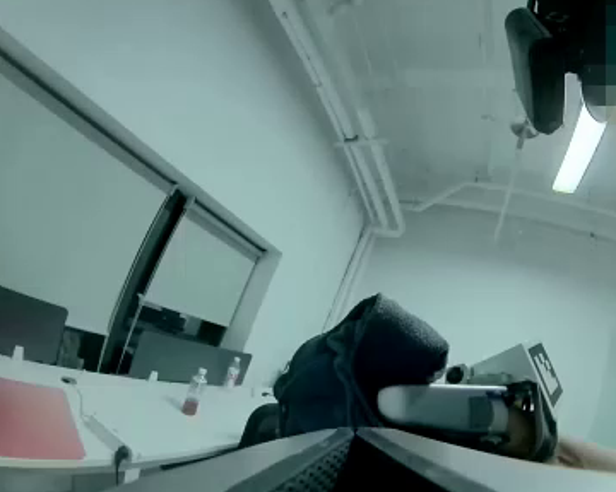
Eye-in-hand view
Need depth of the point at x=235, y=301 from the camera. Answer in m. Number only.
1.83

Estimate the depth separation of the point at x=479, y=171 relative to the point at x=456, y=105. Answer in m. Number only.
0.46

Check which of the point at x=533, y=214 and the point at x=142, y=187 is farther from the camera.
point at x=533, y=214

